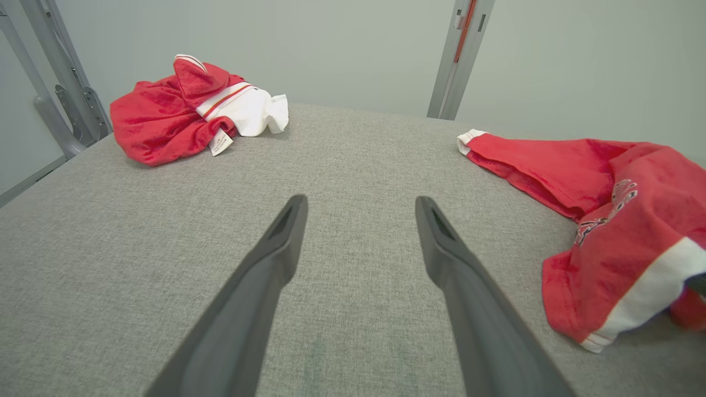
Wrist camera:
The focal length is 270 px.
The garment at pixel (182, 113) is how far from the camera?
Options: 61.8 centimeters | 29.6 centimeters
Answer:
29.6 centimeters
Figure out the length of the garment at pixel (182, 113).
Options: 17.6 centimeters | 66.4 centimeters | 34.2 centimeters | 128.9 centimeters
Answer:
17.6 centimeters
